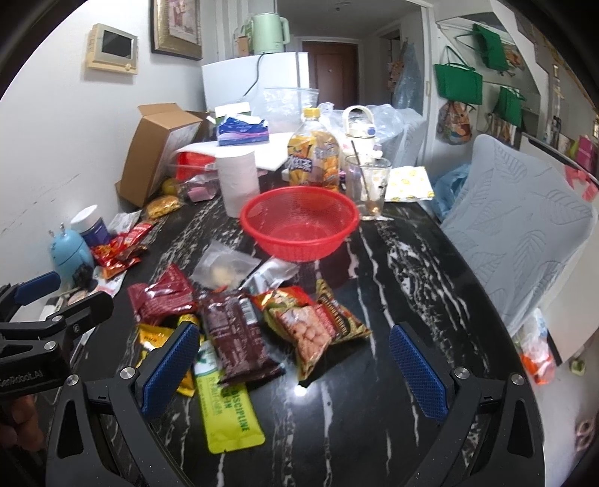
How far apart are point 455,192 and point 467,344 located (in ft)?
4.853

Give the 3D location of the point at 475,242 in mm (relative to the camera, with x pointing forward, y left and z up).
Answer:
(479, -485, 36)

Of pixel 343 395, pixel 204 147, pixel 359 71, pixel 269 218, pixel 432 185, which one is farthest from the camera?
pixel 359 71

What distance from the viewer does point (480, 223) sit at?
47.0 cm

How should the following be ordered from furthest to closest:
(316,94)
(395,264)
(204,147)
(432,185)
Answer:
1. (432,185)
2. (316,94)
3. (204,147)
4. (395,264)

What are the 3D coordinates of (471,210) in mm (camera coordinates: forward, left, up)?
(505, -499, 128)

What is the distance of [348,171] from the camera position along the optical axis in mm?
375

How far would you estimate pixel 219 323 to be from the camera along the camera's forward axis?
0.667 feet

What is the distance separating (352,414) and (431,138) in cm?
213.2

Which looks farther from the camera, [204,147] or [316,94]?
[316,94]

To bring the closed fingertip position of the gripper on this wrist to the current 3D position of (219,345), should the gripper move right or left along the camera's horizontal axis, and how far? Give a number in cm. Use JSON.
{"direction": "left", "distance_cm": 7.0}

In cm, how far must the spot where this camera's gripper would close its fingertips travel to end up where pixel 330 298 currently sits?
9.9

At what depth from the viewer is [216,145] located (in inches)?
22.06

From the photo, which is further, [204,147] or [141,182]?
[204,147]

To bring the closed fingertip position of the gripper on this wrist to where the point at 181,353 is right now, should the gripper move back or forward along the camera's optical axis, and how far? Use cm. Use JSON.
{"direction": "back", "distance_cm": 4.2}

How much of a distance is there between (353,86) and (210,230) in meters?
3.871

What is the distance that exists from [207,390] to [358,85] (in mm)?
4087

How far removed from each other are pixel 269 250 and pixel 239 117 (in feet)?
1.484

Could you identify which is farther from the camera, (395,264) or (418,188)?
(418,188)

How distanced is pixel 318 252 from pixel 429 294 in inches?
6.56

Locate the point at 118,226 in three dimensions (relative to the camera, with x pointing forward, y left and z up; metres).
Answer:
(0.409, 0.399, 0.066)

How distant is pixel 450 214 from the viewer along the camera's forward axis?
583 mm

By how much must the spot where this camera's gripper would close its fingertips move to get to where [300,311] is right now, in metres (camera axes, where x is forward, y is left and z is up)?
(0.078, -0.004, -0.015)

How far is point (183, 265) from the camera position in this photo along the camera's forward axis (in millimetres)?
347

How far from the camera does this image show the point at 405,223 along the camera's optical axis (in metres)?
0.411

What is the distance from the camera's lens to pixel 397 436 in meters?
0.147

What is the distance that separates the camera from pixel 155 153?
1.418ft
